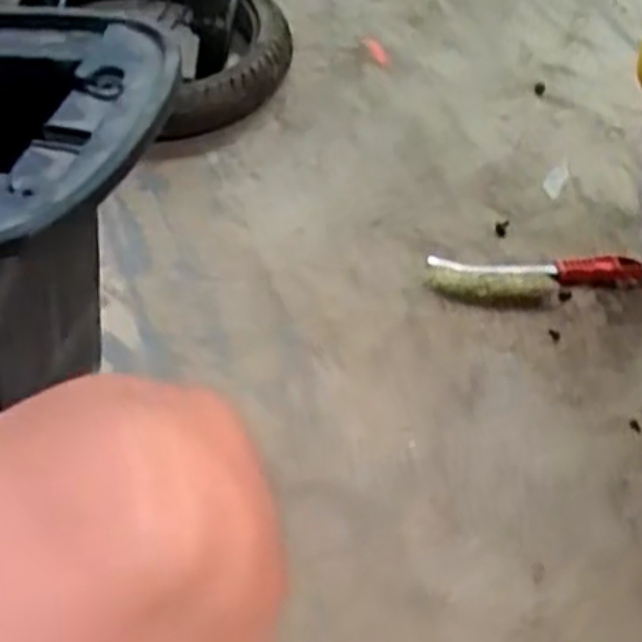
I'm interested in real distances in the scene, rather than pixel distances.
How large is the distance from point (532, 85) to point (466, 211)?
0.243 metres

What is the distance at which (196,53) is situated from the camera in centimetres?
102.8

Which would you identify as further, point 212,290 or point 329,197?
point 329,197

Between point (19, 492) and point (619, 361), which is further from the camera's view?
point (619, 361)

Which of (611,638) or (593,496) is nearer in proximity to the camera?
(611,638)

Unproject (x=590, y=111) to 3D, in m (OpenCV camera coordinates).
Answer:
(0.325, -0.253, 1.151)

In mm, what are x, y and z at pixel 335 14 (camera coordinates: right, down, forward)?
(18, -390, 1214)

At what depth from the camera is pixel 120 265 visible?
3.195 feet

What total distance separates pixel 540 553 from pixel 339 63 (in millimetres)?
645

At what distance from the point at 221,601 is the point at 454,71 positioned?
957 millimetres

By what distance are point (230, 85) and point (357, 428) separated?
16.75 inches

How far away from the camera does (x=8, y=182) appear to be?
51.2 centimetres

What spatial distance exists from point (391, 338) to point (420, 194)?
0.208 metres

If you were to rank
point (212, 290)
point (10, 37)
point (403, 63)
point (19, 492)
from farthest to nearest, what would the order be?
point (403, 63) > point (212, 290) > point (10, 37) > point (19, 492)

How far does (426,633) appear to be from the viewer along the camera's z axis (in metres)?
0.726

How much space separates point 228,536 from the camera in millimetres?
330

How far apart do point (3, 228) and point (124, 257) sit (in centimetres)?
49.5

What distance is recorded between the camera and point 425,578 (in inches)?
29.70

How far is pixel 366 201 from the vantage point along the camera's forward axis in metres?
1.017

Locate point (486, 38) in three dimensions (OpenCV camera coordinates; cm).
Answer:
(21.8, -37.1, 125.4)

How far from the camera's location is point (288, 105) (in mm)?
1092

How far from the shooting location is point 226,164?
100.1 centimetres

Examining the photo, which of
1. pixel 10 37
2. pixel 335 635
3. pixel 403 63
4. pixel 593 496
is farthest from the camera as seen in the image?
pixel 403 63
